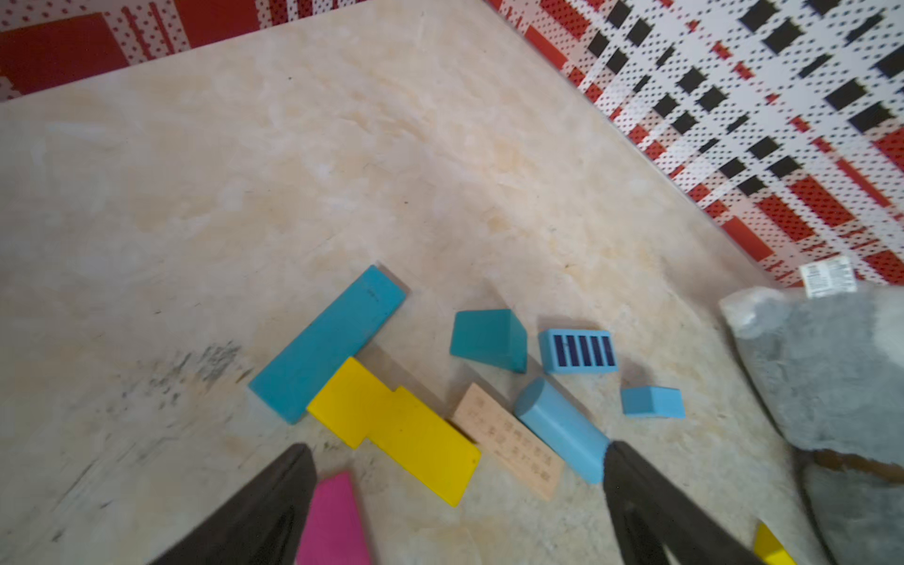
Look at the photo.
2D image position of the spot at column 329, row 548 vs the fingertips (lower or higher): lower
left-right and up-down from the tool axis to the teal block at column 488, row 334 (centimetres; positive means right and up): (+2, -3)
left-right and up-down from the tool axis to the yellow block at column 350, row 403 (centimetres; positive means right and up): (-5, -3)
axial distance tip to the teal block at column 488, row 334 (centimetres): 11
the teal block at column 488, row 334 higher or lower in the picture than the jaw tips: higher
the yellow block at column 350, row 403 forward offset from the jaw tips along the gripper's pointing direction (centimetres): 5
